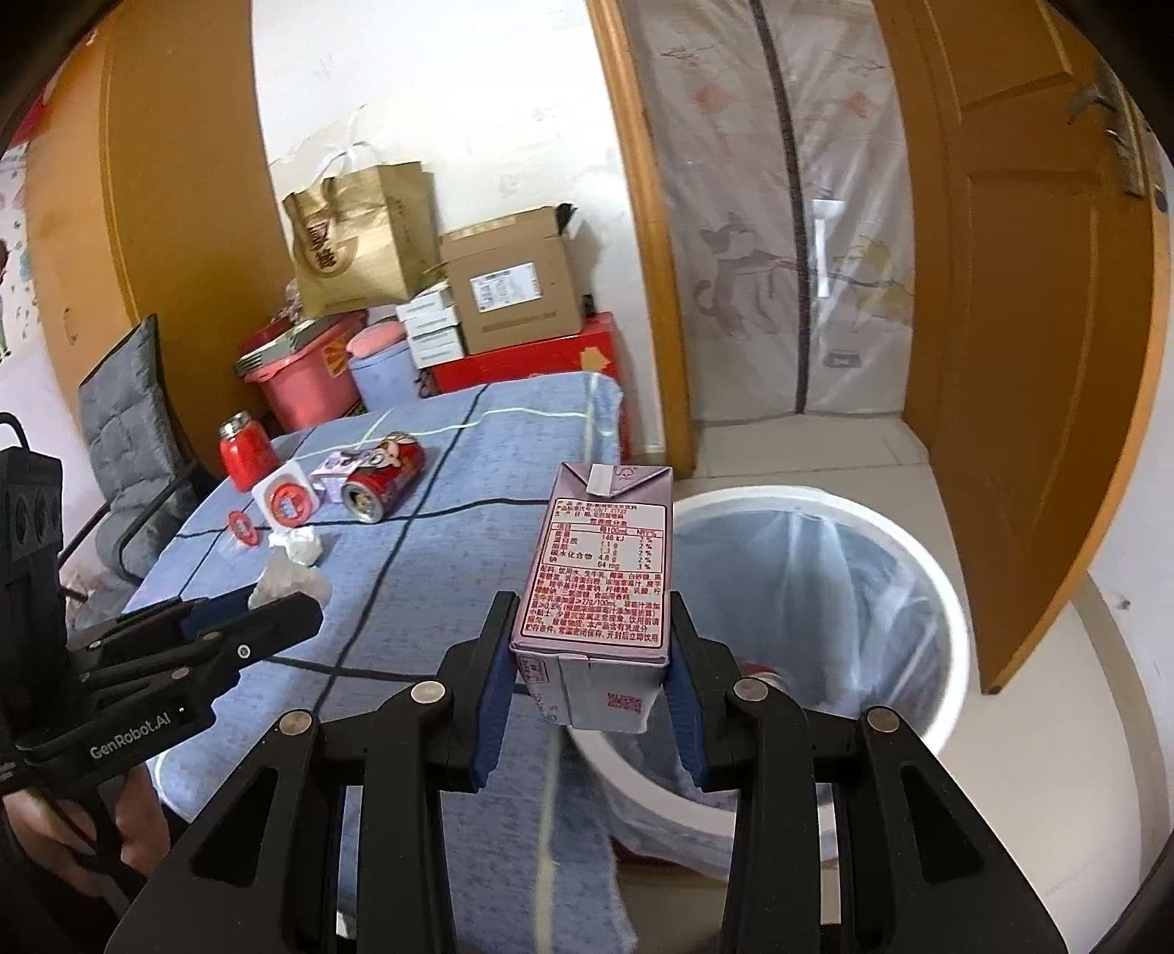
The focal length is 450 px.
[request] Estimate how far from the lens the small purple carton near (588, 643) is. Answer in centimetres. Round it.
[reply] 10 centimeters
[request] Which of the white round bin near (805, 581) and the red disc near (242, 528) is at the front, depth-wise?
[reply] the white round bin
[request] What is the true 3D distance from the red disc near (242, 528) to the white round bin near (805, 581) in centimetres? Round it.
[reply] 54 centimeters
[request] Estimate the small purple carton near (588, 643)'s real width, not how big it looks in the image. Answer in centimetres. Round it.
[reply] 4 centimeters
